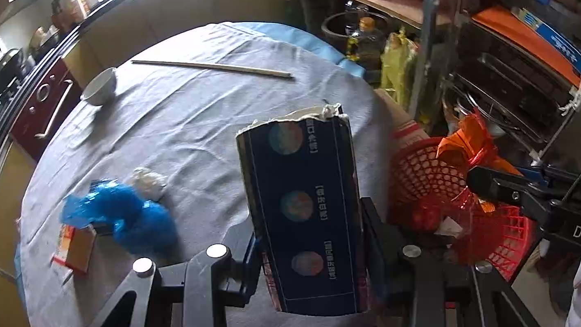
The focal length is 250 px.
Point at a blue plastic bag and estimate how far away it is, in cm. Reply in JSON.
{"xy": [123, 219], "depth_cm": 19.2}
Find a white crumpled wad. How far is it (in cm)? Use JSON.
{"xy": [150, 182], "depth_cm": 26.7}
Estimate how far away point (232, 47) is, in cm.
49.4
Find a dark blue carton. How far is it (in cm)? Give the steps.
Pixel: (303, 211)
Edges: (253, 224), (359, 205)
Apparent span = √((359 - 253)² + (224 - 205)²) = 108 px
Actual span ≈ 3.9 cm
Distance = focal length · actual span / apparent span = 250 · 3.9 / 108 = 9.0 cm
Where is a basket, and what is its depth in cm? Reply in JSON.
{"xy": [430, 182], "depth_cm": 39.0}
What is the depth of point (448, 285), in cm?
6.3
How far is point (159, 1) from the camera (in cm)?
111.9
